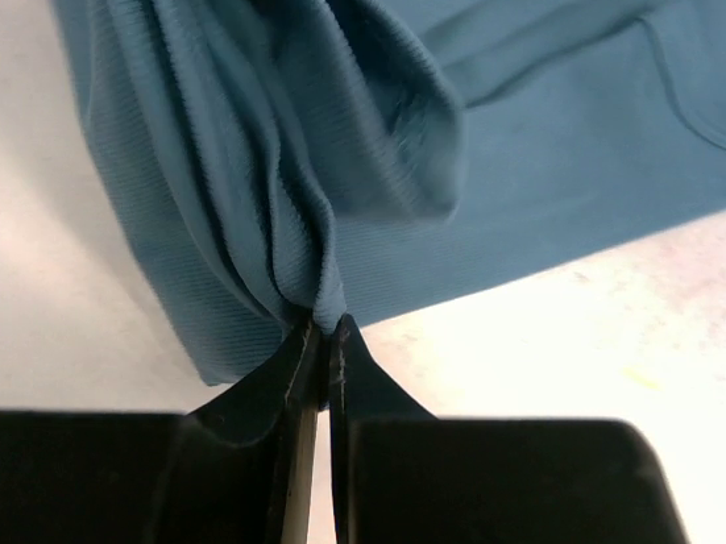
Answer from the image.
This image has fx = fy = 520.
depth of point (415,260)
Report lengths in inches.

Its depth is about 8.5 inches.

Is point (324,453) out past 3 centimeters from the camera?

Yep

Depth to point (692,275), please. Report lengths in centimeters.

I'd say 24.7 centimeters.

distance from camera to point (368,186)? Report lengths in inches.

7.5 inches, roughly.

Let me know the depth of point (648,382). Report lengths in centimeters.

Looks like 25.2 centimeters.

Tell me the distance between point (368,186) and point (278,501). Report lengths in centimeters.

Estimated: 14.5 centimeters.

